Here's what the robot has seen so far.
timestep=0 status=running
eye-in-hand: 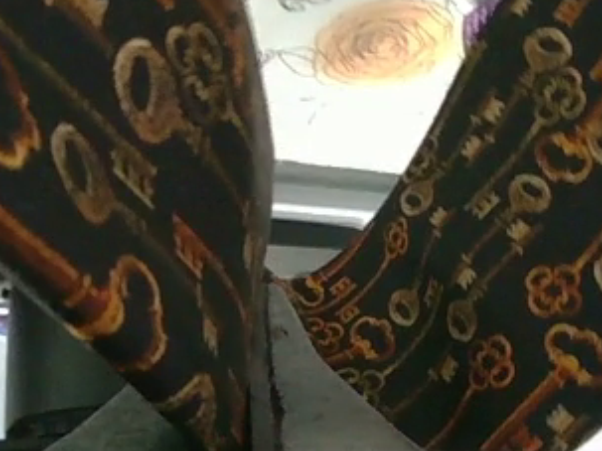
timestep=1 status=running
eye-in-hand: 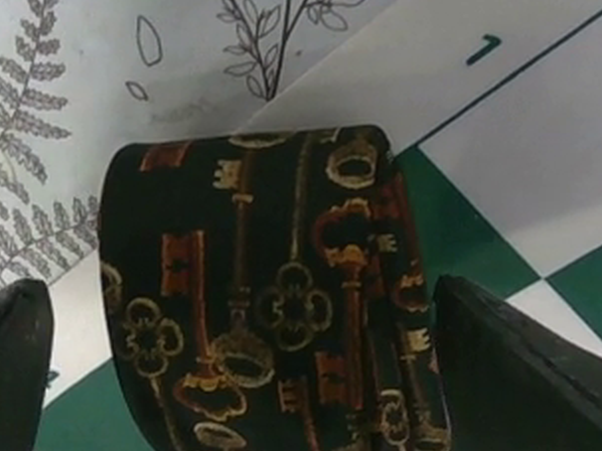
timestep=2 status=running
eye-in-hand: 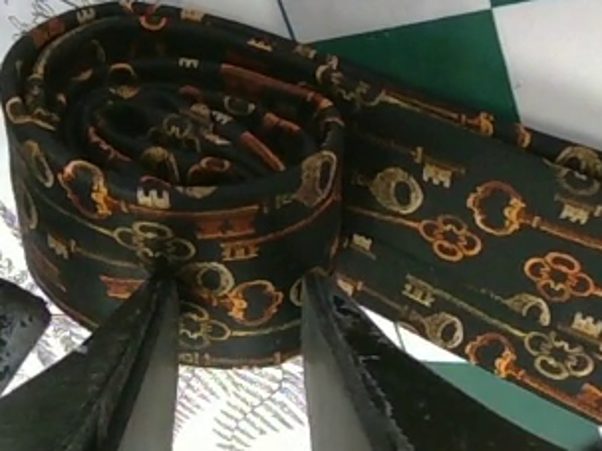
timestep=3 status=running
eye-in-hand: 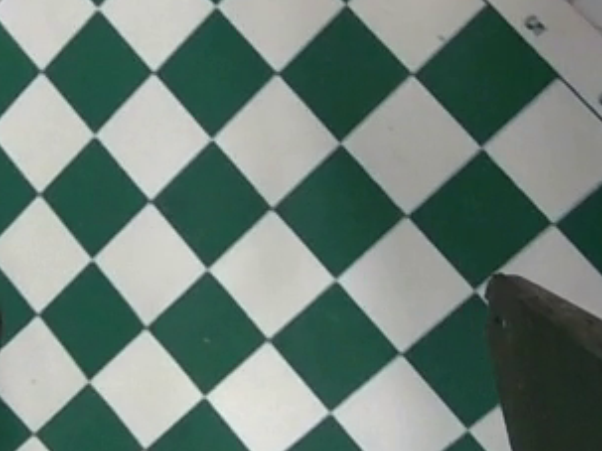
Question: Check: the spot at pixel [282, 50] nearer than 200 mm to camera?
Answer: no

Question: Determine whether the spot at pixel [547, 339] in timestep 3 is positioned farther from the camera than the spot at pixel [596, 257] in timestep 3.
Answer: no

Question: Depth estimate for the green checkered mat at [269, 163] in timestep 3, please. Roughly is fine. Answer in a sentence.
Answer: The camera sees the green checkered mat at [269, 163] in timestep 3 at a depth of 338 mm.

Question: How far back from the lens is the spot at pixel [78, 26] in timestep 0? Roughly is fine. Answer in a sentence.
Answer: From where the picture was taken, the spot at pixel [78, 26] in timestep 0 is about 82 mm away.

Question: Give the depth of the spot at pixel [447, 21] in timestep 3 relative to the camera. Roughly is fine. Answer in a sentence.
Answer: The distance between the lens and the spot at pixel [447, 21] in timestep 3 is 316 mm.

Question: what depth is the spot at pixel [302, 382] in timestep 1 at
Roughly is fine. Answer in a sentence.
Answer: The estimated depth of the spot at pixel [302, 382] in timestep 1 from the camera is 126 mm.

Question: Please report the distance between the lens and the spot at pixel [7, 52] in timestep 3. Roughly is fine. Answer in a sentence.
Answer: Judging by eye, the spot at pixel [7, 52] in timestep 3 is 361 mm from the camera.

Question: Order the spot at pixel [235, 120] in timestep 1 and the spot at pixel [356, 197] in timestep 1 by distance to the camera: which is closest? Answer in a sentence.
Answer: In the comparison between the spot at pixel [235, 120] in timestep 1 and the spot at pixel [356, 197] in timestep 1, the closer to the camera is the spot at pixel [356, 197] in timestep 1.

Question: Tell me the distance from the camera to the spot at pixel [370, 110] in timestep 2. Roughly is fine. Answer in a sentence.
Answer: The depth of the spot at pixel [370, 110] in timestep 2 is 148 mm.

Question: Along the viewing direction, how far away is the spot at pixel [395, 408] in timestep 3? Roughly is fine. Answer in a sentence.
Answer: The camera is separated from the spot at pixel [395, 408] in timestep 3 by 334 mm.

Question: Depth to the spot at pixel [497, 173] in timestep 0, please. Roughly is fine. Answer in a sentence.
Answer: The estimated depth of the spot at pixel [497, 173] in timestep 0 from the camera is 176 mm.

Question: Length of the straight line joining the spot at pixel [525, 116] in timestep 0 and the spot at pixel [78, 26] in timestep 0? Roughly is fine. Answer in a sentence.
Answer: The direct distance between the spot at pixel [525, 116] in timestep 0 and the spot at pixel [78, 26] in timestep 0 works out to 115 mm.

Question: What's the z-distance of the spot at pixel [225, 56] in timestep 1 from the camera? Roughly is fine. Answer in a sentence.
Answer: The estimated depth of the spot at pixel [225, 56] in timestep 1 from the camera is 140 mm.

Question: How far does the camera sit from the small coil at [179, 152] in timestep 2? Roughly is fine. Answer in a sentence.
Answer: The estimated depth of the small coil at [179, 152] in timestep 2 from the camera is 143 mm.

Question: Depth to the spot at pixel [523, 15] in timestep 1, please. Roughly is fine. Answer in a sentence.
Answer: The spot at pixel [523, 15] in timestep 1 has a depth from the camera of 133 mm.

